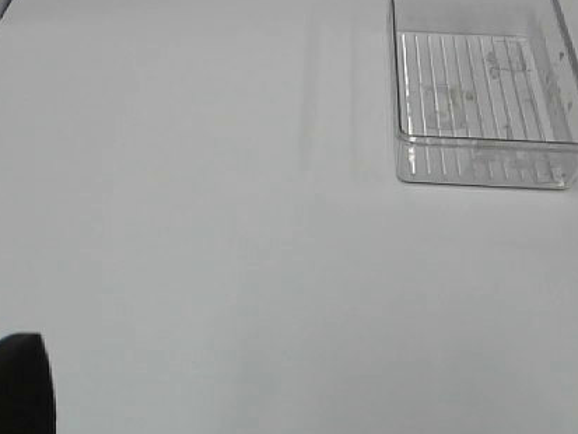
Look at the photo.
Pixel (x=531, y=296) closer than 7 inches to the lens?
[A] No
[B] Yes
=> [A]
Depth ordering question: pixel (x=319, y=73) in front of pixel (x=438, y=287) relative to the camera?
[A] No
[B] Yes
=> [A]
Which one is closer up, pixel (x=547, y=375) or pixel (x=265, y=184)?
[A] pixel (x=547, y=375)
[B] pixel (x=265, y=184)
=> [A]
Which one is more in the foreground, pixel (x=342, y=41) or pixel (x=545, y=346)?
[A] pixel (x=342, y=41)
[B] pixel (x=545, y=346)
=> [B]
